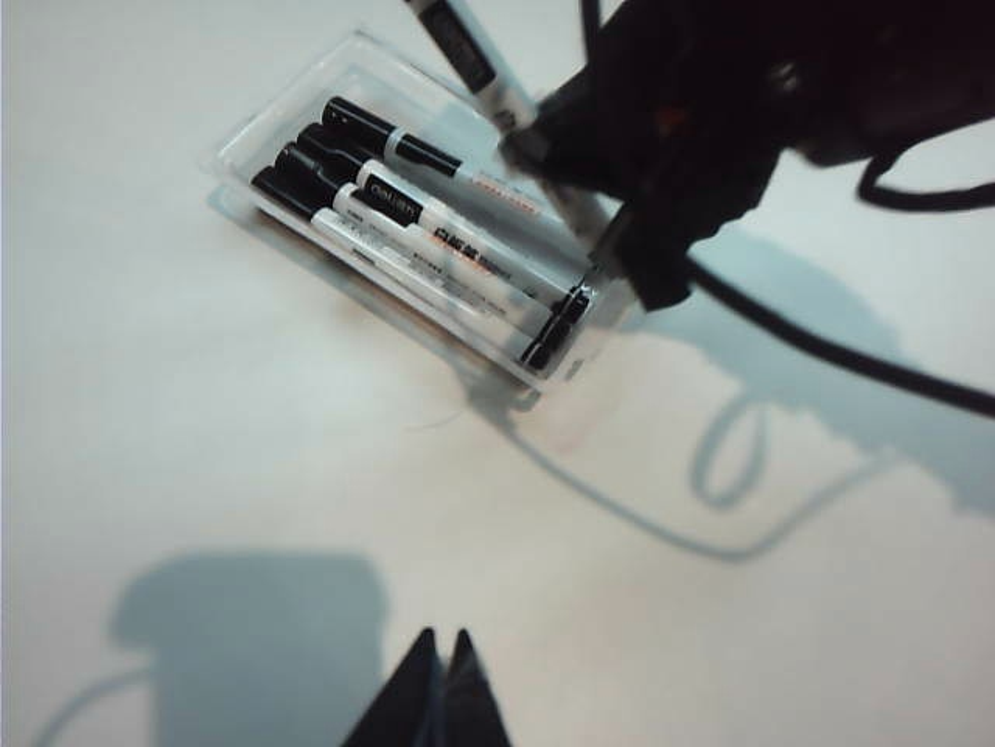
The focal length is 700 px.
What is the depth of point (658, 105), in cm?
15.6
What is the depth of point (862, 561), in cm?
27.8
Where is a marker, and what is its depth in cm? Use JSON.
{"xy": [347, 120], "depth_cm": 29.4}
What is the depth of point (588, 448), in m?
0.282
